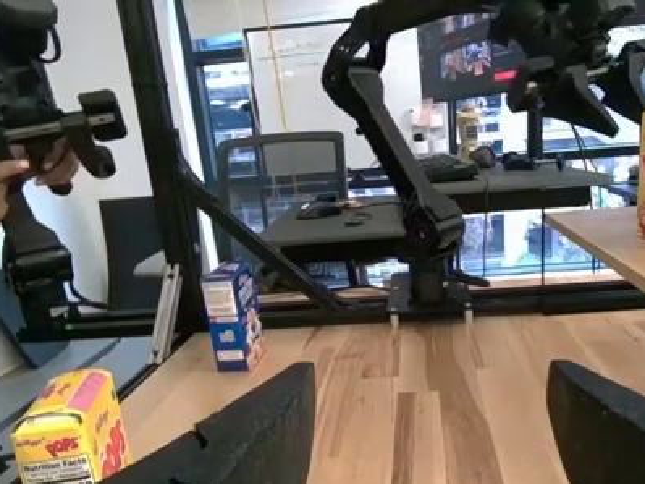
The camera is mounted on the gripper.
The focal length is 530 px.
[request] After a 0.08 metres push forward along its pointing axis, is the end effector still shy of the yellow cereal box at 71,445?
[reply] yep
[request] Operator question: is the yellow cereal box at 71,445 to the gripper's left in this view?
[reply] yep
